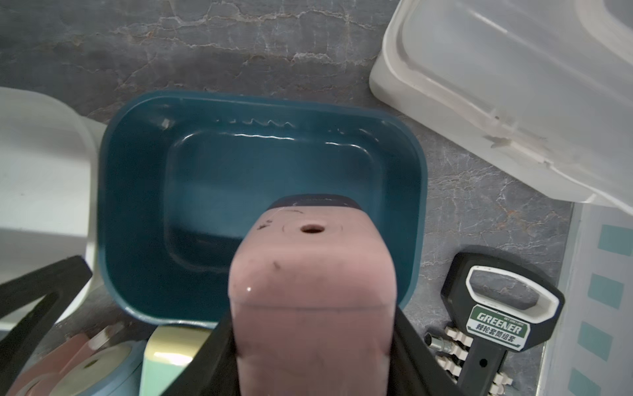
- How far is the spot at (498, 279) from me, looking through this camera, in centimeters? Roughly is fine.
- 25 cm
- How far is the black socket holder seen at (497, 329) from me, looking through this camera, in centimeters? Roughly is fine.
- 24 cm
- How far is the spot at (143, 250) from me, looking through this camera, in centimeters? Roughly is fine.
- 19 cm
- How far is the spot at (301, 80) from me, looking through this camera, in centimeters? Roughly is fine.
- 23 cm
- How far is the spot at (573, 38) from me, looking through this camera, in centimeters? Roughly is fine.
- 11 cm
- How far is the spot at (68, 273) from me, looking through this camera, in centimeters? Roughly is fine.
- 12 cm
